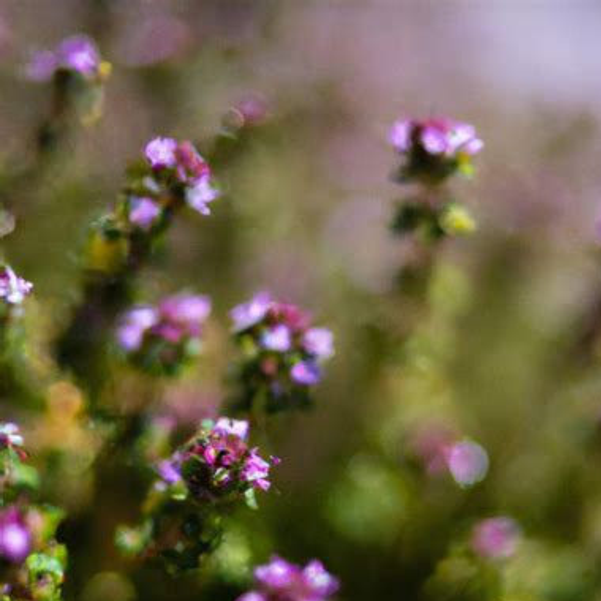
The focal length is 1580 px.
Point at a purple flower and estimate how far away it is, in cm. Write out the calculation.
Position in the image: (219, 462)
Edge pixels: (158, 467), (277, 459)
Size in the image = √((277 - 158)² + (467 - 459)²) = 119 px
Physical size ≈ 1.5 cm
Depth = focal length × physical size / size in the image = 1580 × 1.5 / 119 = 19.9 cm
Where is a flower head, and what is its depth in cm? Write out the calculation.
Position in the image: (279, 350)
Edge pixels: (257, 294), (301, 404)
Size in the image = √((301 - 257)² + (404 - 294)²) = 118 px
Physical size ≈ 1.6 cm
Depth = focal length × physical size / size in the image = 1580 × 1.6 / 118 = 21.4 cm
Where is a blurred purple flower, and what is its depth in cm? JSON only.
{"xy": [290, 592], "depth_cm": 19.0}
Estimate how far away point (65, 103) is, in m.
0.24
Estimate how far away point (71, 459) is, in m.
0.25
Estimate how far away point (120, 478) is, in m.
0.26
